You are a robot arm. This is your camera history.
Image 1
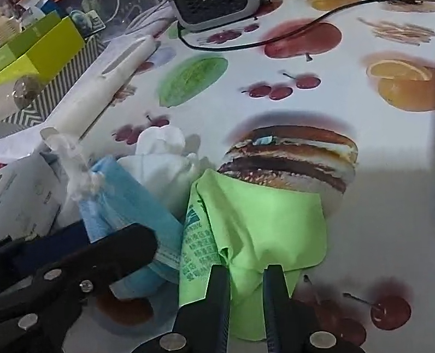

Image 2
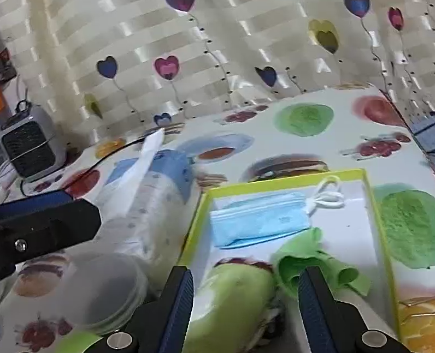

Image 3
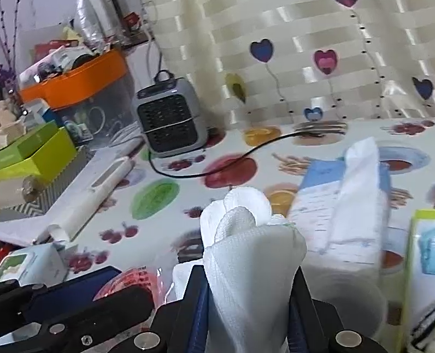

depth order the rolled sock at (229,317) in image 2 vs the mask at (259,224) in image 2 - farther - the mask
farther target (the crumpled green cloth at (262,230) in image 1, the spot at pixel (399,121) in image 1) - the spot at pixel (399,121) in image 1
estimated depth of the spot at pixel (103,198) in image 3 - 55.9 cm
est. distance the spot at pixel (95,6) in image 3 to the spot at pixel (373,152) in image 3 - 80.0 cm
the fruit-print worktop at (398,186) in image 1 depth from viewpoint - 17.0 cm
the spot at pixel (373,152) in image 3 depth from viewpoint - 28.7 cm
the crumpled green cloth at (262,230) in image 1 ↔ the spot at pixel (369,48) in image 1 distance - 21.8 cm
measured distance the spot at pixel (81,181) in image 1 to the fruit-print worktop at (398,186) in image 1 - 16.2 cm
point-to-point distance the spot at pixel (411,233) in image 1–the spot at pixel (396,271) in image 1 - 2.3 cm
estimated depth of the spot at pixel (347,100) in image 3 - 61.3 cm
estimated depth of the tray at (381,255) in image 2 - 21.5 cm
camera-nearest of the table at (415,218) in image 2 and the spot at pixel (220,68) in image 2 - the table at (415,218) in image 2
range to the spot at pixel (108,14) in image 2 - 58.7 cm
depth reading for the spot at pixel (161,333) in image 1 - 16.9 cm
